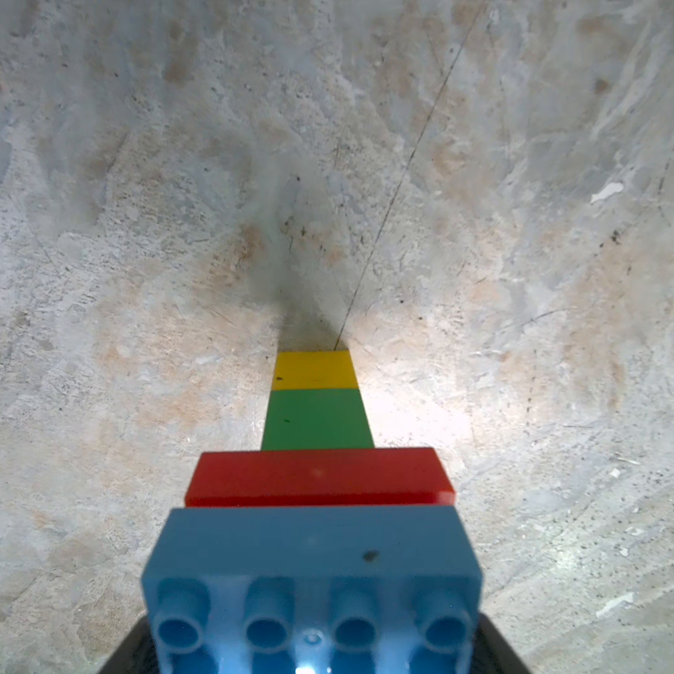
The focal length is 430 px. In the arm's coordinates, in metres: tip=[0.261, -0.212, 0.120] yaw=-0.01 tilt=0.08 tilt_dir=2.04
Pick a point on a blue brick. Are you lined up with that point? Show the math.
Blue brick: at (312, 560)
Going straight down, the gripper lands at: (314, 631)
Gap right in the picture ≈ 0.000 m
Gap up in the picture ≈ 0.023 m
Picture right, in the arm's axes = (cos(yaw), sin(yaw)) = (cos(-0.01), sin(-0.01)) = (1.000, -0.010)
Picture up, in the arm's axes = (-sin(yaw), cos(yaw)) = (0.010, 1.000)
Move = gap right × picture right + gap up × picture up = 0.000 × (1.000, -0.010) + 0.023 × (0.010, 1.000) = (0.000, 0.023) m
Goal = tip + move = (0.261, -0.212) + (0.000, 0.023) = (0.261, -0.189) m
Distance to move = √(0.000² + 0.023²) = 0.023 m
Lined up (within 0.02 m)? 0.023 ≥ 0.02, so no
